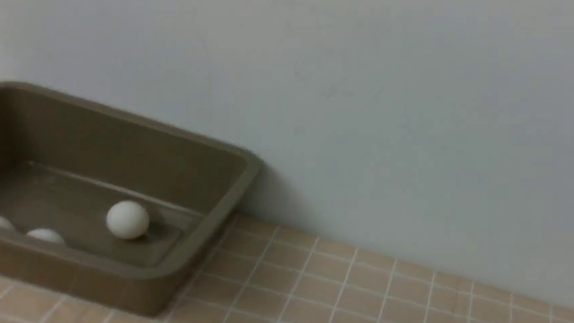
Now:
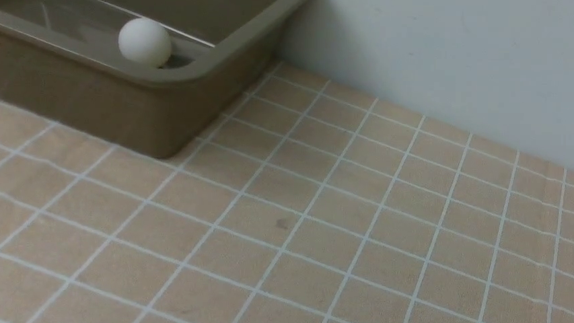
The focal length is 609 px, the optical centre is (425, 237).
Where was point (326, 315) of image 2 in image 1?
out of view
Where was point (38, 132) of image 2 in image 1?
[53, 306]
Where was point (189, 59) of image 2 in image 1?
[165, 226]
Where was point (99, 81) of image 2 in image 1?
[105, 272]
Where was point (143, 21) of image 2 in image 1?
[126, 204]
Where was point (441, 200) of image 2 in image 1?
out of view
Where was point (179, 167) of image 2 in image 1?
[164, 322]
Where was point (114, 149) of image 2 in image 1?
[112, 313]
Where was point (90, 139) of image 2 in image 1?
[94, 307]
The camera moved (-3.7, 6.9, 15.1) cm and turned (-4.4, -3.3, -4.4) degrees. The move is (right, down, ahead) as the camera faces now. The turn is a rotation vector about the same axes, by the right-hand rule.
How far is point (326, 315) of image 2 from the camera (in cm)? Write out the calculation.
Same point in image 1: out of view, so can't triangulate
Estimated depth ≈ 39.1 cm
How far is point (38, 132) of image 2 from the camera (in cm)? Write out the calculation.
Same point in image 1: (53, 306)
Lens distortion: small
With the camera's turn undone = (53, 306) rotated by (4.4, 3.3, 4.4) degrees = (99, 231)
Parallax in y = 231 - 132 = 99 px
Pixels from centre = 231 - 237 = -6 px
Depth = (focal length · move down - pixels from centre · move ahead) / parallax = (609 · 6.9 - (-6) · 15.1) / 99 = (4202.1 - (-90.6)) / 99 = 4292.7 / 99 = 43.4 cm
